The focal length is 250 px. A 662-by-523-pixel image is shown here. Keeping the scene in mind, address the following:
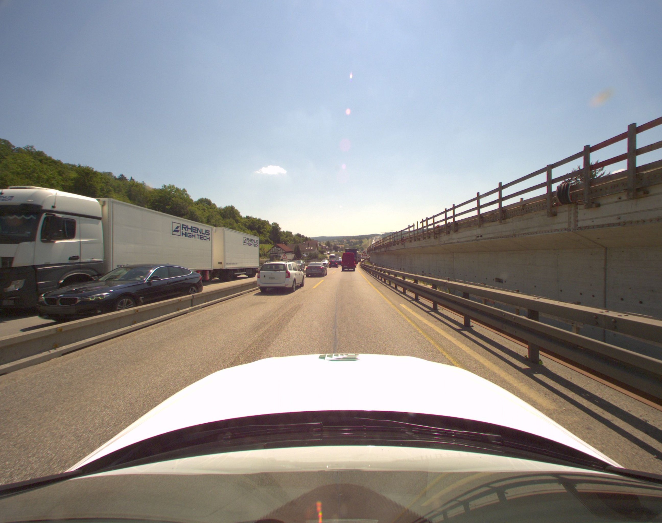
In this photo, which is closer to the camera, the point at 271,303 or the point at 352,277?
the point at 271,303

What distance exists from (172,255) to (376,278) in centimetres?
1443

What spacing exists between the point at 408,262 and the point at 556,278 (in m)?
20.9

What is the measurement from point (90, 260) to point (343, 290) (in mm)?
10020

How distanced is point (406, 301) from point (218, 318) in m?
6.29

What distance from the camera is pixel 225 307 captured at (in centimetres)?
826

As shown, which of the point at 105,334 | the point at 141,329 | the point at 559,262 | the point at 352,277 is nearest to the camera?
the point at 105,334

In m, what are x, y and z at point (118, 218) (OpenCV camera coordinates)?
(-8.65, -1.62, 9.84)

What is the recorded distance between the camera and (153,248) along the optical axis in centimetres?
1165

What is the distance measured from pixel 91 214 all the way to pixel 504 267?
57.8ft

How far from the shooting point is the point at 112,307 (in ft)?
23.1

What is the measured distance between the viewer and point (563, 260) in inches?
356

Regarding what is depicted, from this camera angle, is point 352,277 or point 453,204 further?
point 352,277

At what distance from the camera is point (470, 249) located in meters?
15.0

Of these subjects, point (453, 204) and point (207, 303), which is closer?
point (207, 303)

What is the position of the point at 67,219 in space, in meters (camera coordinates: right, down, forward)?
(-8.94, -1.33, 8.24)

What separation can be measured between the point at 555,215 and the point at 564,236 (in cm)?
72

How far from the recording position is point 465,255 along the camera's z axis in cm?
1605

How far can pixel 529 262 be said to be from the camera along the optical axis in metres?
10.7

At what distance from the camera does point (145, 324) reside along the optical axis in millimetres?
5900

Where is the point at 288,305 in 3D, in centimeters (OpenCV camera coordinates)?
(-162, 154, 849)

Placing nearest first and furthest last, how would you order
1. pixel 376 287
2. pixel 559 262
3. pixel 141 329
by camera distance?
pixel 141 329 < pixel 559 262 < pixel 376 287

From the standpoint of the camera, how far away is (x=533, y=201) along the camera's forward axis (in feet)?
29.5
